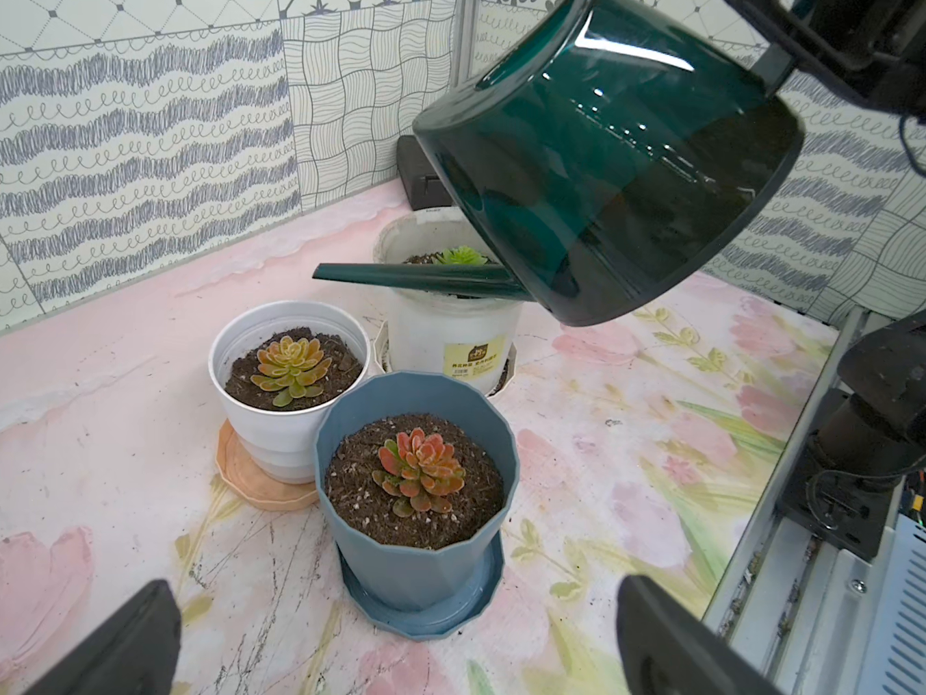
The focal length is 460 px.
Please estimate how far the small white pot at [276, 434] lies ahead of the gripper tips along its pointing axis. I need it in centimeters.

about 21.8 cm

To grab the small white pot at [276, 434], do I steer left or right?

left

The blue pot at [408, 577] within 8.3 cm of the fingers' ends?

no

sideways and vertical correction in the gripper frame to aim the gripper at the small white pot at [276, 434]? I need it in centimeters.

9.1 cm left and 12.6 cm down

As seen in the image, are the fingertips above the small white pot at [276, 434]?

no

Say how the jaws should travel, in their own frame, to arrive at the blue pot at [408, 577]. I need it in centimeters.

0.7 cm right, 16.0 cm down and 12.9 cm forward

